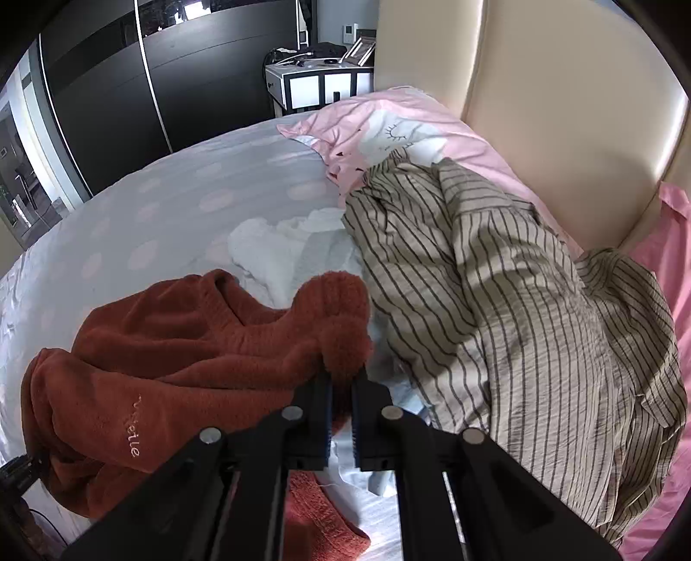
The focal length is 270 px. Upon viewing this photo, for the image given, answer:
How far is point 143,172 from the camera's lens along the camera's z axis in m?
0.612

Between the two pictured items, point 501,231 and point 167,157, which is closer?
point 501,231

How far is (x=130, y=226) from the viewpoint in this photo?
461 mm

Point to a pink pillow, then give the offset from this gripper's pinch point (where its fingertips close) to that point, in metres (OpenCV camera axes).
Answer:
[389,125], offset (0.107, -0.412, 0.392)

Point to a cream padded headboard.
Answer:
(562, 108)

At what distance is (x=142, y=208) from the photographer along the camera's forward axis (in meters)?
0.497

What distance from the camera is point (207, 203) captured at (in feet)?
1.594

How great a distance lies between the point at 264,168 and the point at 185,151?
37.8 cm

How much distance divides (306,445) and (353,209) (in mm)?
262

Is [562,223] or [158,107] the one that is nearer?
[562,223]

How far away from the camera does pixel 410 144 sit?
1.499ft

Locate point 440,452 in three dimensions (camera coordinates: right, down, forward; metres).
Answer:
(0.029, 0.049, 0.064)

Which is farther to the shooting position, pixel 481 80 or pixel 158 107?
pixel 158 107

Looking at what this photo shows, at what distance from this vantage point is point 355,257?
252 millimetres

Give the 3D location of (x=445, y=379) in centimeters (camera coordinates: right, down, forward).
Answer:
(6.7, 5.9, 15.5)

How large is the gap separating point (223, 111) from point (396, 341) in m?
1.938

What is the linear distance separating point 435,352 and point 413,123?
0.542 metres

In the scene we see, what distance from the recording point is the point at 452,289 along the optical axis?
0.698ft

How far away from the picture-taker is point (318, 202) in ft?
1.551

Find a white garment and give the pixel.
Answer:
[277,250]
